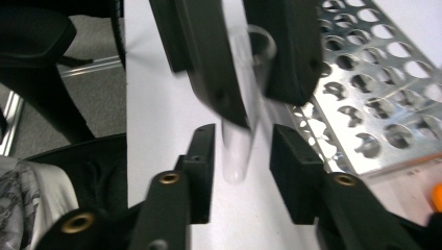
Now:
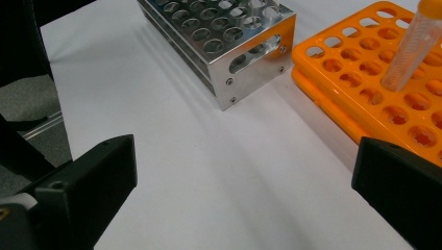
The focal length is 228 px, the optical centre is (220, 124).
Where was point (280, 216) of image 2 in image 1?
out of view
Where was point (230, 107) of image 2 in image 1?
hidden
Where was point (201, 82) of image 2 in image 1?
hidden
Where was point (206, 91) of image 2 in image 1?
hidden
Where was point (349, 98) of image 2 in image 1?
out of view
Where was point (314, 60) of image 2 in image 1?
out of view
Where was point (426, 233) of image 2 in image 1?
on the gripper
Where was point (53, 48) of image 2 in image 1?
[133, 24]
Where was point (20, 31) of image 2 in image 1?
out of view
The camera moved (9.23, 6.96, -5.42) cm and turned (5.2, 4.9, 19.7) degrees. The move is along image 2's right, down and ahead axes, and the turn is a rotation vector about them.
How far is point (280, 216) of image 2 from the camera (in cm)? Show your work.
In image 1: out of view, so can't triangulate
Estimated depth ≈ 19.5 cm
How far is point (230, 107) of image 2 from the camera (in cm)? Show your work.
In image 1: hidden, so can't triangulate
Estimated depth ≈ 26.4 cm
